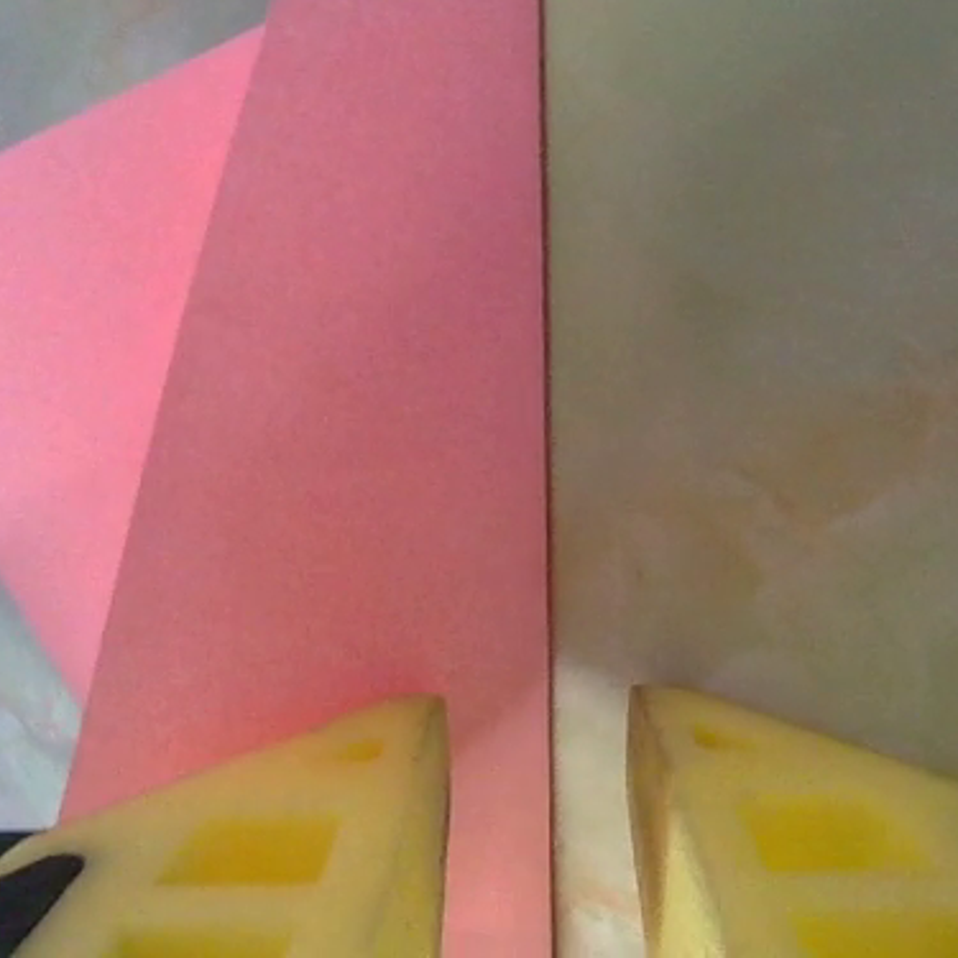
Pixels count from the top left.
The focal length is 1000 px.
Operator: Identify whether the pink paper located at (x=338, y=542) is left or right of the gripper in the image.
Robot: left
